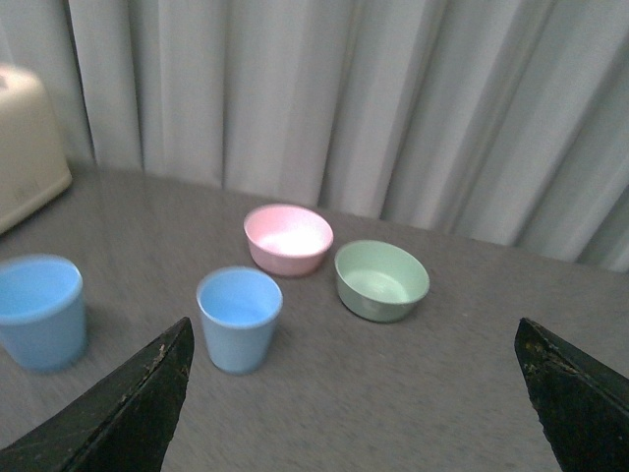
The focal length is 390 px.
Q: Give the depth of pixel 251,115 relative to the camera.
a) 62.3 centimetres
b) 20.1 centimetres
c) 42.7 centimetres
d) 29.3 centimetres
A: a
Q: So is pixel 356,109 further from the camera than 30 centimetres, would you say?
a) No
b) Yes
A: b
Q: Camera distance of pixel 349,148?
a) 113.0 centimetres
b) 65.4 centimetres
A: b
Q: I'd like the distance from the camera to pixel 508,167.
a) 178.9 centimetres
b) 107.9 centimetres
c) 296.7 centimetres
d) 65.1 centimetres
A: d
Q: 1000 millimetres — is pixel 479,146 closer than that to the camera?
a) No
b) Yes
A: b
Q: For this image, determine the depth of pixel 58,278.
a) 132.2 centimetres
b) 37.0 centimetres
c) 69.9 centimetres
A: b
